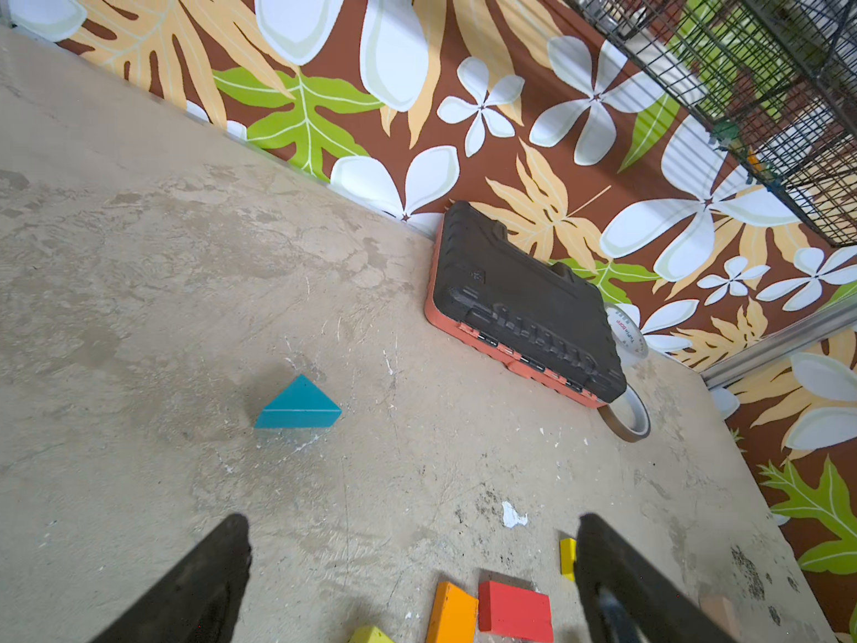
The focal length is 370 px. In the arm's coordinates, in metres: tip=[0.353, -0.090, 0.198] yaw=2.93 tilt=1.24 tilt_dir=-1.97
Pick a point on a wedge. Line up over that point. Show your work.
Wedge: pixel (298, 407)
Going straight down, the gripper lands at: (253, 621)
Offset right in the picture ~ -0.006 m (measured parallel to the ground, though from here the point appears right of the landing spot)
Offset up in the picture ~ 0.112 m
Picture right, in the arm's axes = (cos(yaw), sin(yaw)) = (cos(2.93), sin(2.93)) = (-0.978, 0.210)
Picture up, in the arm's axes = (-sin(yaw), cos(yaw)) = (-0.210, -0.978)
Move = offset right * picture right + offset up * picture up = -0.006 * (-0.978, 0.210) + 0.112 * (-0.210, -0.978) = (-0.018, -0.111) m
Target = tip + move = (0.353, -0.090) + (-0.018, -0.111) = (0.335, -0.201) m
Length of the move = sqrt((-0.018)**2 + (-0.111)**2) = 0.112 m
Lined up before the move (within 0.02 m)? 0.112 >= 0.02, so no
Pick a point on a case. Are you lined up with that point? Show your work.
Case: pixel (522, 304)
Going straight down, the gripper lands at: (253, 621)
Offset right in the picture ~ 0.213 m
Offset up in the picture ~ 0.281 m
Picture right, in the arm's axes = (cos(yaw), sin(yaw)) = (cos(2.93), sin(2.93)) = (-0.978, 0.210)
Picture up, in the arm's axes = (-sin(yaw), cos(yaw)) = (-0.210, -0.978)
Move = offset right * picture right + offset up * picture up = 0.213 * (-0.978, 0.210) + 0.281 * (-0.210, -0.978) = (-0.267, -0.230) m
Target = tip + move = (0.353, -0.090) + (-0.267, -0.230) = (0.086, -0.320) m
Length of the move = sqrt((-0.267)**2 + (-0.230)**2) = 0.352 m
Lined up (within 0.02 m)? 0.352 >= 0.02, so no
